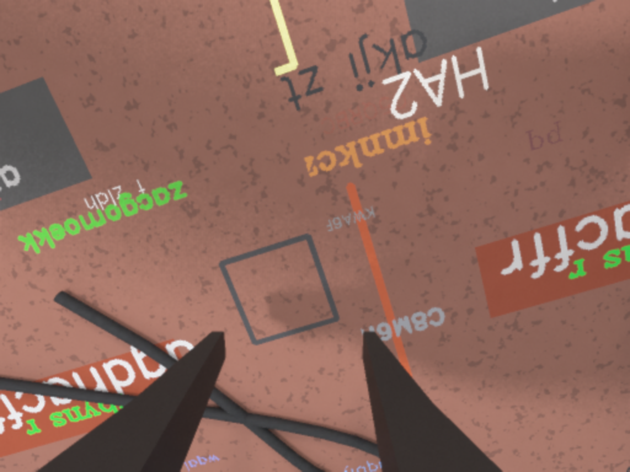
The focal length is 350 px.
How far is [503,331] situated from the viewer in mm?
160

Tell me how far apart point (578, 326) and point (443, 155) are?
0.336 feet

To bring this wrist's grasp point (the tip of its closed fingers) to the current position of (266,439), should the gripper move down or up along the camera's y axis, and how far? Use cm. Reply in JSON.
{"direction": "down", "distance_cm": 6.1}

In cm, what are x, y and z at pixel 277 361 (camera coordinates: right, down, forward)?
(-1.8, 6.0, 16.5)

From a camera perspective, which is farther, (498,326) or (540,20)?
(498,326)

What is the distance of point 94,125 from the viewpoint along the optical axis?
0.138m

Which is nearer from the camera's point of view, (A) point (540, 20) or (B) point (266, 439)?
(A) point (540, 20)

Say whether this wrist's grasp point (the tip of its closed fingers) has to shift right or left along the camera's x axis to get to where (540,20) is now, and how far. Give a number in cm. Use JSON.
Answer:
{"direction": "right", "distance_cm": 9.0}

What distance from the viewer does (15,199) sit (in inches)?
5.73

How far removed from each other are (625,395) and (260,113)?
0.214 metres

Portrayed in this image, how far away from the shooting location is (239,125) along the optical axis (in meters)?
0.138

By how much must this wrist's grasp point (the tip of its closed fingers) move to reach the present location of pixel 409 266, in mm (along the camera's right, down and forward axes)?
(49, -25, 28)

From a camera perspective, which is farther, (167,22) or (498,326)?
(498,326)

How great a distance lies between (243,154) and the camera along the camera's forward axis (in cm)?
14.0

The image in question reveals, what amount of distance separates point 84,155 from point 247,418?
0.451 ft

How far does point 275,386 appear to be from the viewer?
168mm

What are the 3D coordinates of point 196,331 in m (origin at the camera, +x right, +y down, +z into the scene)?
(-0.055, 0.044, 0.161)

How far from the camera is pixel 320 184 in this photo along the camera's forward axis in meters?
0.143

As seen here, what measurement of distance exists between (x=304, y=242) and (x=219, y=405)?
0.290 feet

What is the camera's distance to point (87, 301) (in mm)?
157

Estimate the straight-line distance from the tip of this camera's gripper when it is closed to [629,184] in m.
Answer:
0.149

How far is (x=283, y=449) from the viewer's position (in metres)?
0.172

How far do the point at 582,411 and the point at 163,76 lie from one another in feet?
0.794

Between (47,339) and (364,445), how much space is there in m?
0.159

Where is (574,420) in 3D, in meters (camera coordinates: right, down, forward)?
(0.128, 0.091, 0.172)
